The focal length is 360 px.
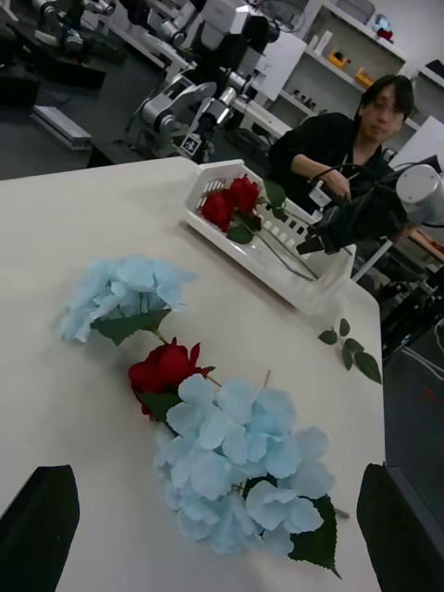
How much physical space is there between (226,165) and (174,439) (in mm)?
643

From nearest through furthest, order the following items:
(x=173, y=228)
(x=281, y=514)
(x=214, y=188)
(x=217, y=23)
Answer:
(x=281, y=514) → (x=173, y=228) → (x=214, y=188) → (x=217, y=23)

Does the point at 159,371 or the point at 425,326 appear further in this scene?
the point at 425,326

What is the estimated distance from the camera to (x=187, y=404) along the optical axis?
1.069ft

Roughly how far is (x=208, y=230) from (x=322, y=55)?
18.369 ft

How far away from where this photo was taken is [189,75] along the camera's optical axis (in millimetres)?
2109

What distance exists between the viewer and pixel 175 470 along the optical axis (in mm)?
309

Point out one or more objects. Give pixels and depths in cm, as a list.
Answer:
- white table [56,230]: 52.9 cm

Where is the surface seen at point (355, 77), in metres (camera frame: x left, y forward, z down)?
(-1.877, 4.972, -3.039)

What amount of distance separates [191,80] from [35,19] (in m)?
3.08

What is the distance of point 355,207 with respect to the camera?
67.7 centimetres

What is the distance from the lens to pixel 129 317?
358mm

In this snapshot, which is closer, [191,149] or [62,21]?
[191,149]

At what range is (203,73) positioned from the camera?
83.16 inches

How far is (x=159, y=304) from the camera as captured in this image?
38.6 centimetres

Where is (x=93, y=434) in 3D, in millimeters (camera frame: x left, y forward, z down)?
(120, 343, 131)

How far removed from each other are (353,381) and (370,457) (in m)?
0.15

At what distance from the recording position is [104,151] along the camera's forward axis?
2278 millimetres
